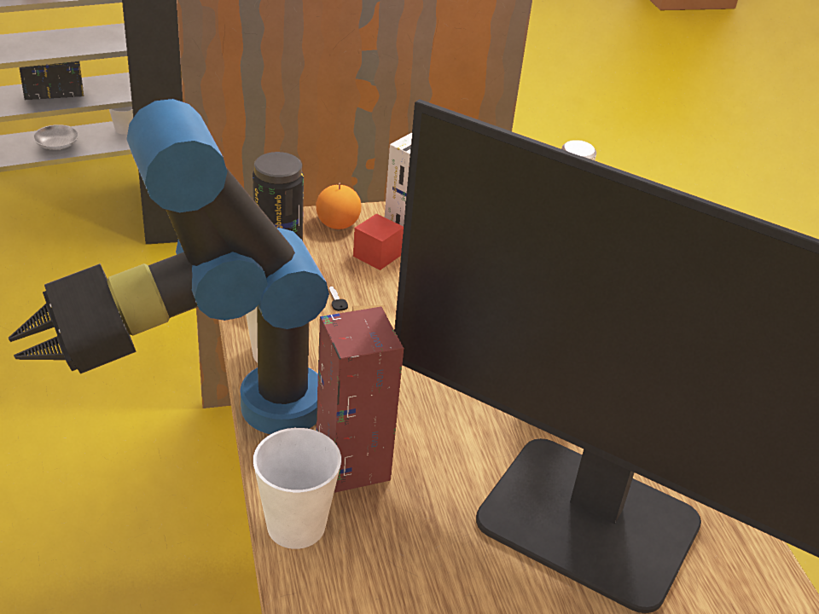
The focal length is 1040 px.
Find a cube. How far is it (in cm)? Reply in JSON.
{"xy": [378, 241], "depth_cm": 149.1}
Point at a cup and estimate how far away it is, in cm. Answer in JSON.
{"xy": [296, 471], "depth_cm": 113.5}
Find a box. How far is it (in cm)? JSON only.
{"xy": [359, 393], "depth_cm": 109.4}
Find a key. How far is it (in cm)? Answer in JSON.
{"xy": [337, 301], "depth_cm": 144.7}
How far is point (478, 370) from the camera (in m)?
1.138
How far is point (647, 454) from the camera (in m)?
1.071
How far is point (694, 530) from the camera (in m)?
1.164
